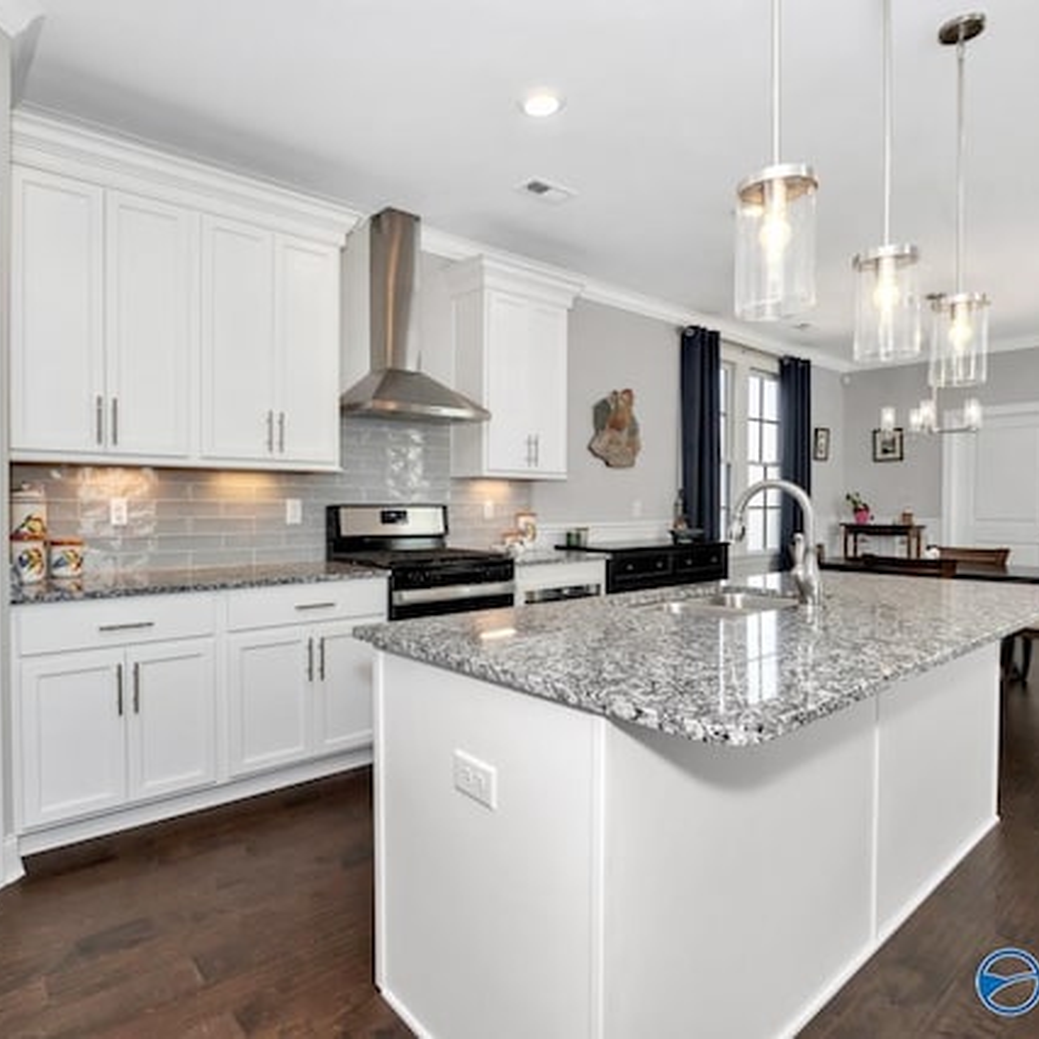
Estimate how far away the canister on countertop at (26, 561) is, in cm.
267.0
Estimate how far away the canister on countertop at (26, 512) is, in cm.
279.7
